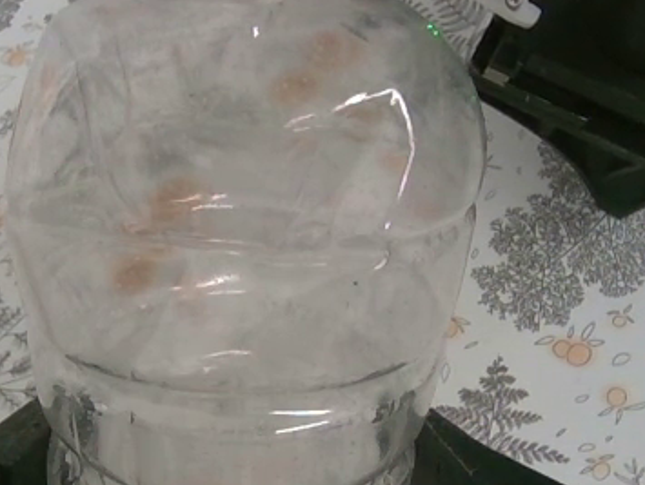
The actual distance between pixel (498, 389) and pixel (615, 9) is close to 17 centimeters.
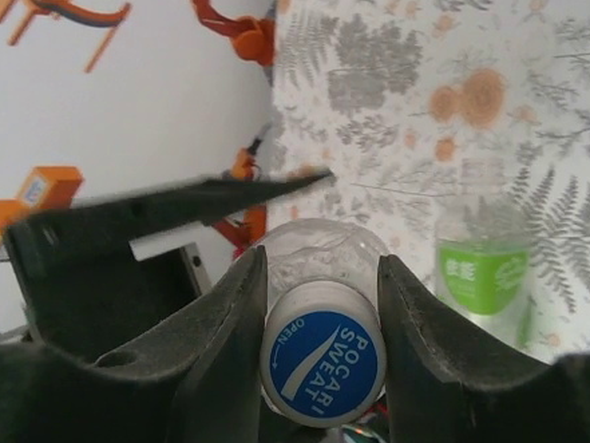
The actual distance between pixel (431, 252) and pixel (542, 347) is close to 13 centimeters.
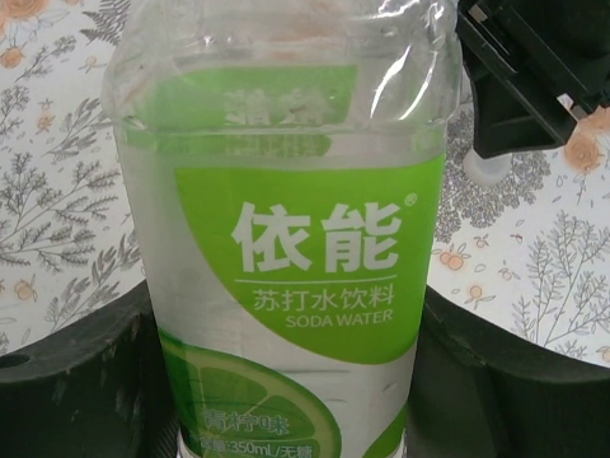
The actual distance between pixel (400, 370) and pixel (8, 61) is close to 42 centimeters.
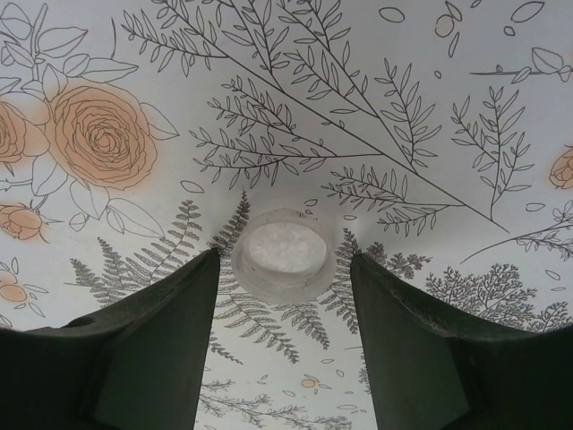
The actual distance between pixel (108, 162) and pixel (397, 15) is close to 11 centimeters.
